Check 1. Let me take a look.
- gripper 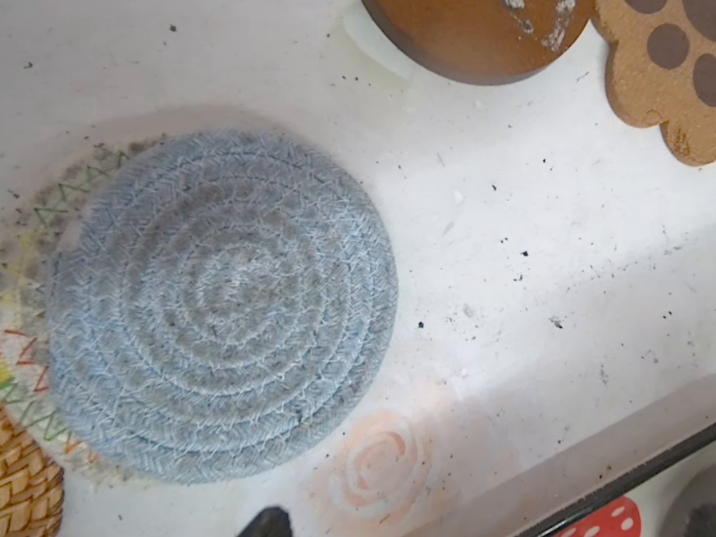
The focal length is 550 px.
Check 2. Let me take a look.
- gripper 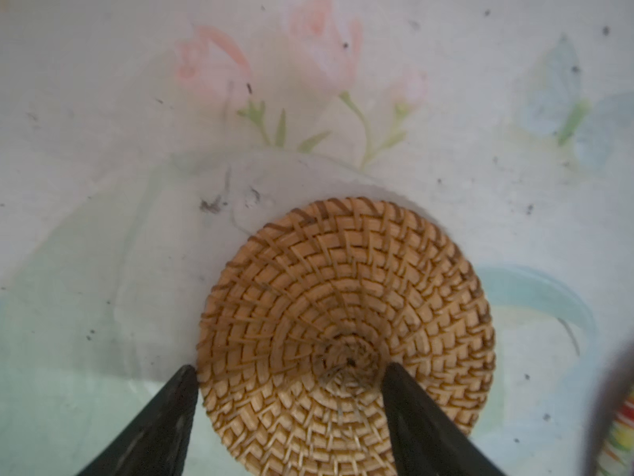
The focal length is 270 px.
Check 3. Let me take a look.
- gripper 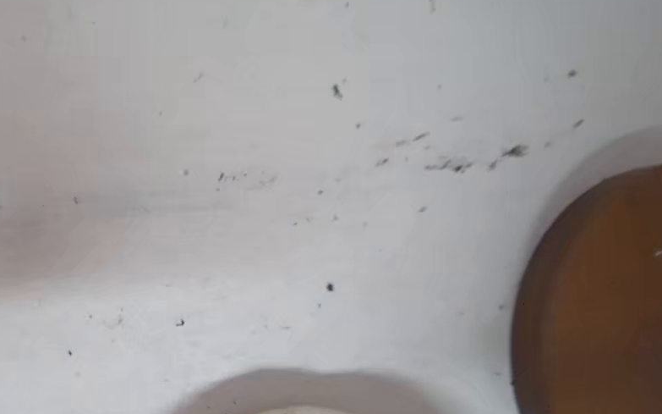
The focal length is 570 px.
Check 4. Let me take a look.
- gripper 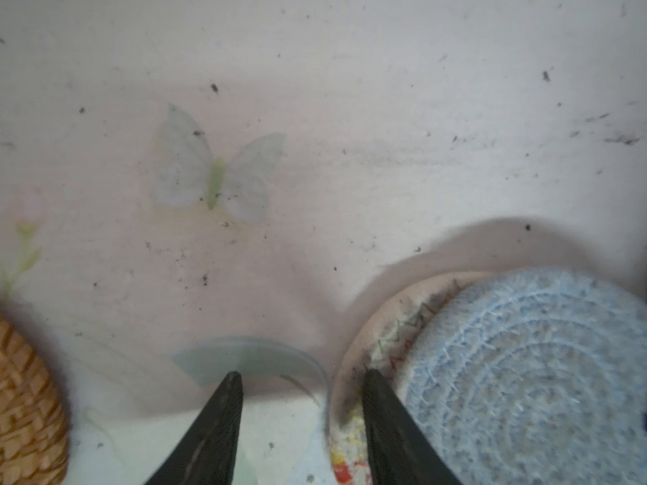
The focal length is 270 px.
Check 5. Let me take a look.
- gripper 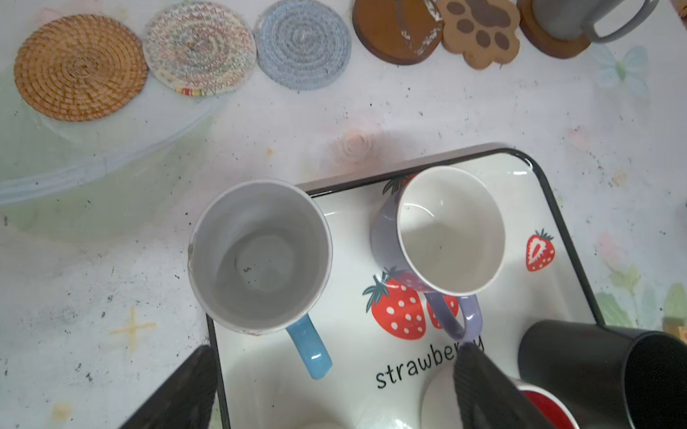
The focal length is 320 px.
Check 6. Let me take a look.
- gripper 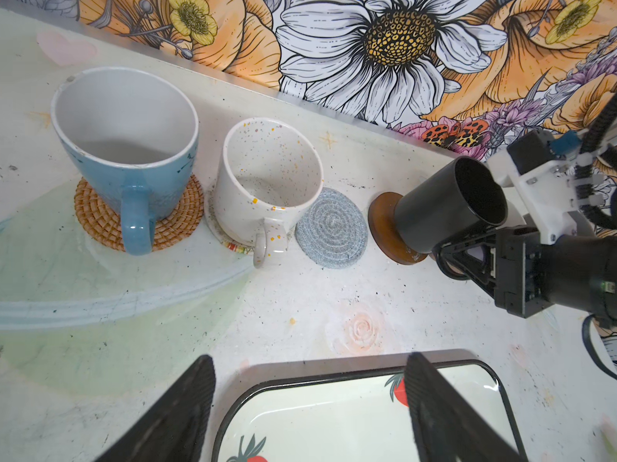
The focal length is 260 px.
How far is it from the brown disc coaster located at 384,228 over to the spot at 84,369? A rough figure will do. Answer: 341 millimeters
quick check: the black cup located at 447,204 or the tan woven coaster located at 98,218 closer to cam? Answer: the tan woven coaster
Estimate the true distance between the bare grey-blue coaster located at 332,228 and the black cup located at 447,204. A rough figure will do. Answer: 138 millimeters
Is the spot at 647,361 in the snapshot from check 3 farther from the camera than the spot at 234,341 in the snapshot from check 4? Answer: yes
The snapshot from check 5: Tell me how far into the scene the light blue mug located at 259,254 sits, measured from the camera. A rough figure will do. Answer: 282 millimeters
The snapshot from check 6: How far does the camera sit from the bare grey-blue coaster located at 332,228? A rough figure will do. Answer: 340 millimeters
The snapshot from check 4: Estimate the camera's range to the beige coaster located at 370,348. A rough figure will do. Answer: 102 millimeters
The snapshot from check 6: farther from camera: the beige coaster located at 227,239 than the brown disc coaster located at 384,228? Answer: no
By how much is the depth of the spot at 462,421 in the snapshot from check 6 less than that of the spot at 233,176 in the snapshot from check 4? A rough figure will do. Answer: 27 millimeters
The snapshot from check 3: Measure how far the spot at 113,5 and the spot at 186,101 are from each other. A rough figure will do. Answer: 33 millimeters
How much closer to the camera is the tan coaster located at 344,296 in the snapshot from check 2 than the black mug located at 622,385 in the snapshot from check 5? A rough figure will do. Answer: 128 millimeters
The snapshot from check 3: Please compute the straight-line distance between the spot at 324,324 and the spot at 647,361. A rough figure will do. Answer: 92 millimeters
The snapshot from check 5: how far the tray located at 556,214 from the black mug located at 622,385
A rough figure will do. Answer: 162 millimeters
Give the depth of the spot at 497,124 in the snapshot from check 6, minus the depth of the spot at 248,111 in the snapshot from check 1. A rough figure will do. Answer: 330 millimeters
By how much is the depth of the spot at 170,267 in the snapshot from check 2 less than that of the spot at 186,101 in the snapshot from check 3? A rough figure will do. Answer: 72 millimeters
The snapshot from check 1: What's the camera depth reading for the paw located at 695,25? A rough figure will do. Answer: 229 millimeters
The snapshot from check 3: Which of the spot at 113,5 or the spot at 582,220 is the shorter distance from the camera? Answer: the spot at 113,5
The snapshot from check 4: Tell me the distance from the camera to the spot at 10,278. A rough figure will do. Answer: 82 millimeters
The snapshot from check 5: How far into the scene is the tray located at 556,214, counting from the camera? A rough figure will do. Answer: 339 millimeters
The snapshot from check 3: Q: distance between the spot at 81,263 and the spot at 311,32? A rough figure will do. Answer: 93 millimeters
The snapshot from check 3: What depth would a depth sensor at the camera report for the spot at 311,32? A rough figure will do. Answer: 180 millimeters
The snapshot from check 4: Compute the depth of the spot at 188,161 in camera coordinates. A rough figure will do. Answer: 89 millimeters
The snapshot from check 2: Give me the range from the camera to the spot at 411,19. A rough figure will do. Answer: 91 millimeters
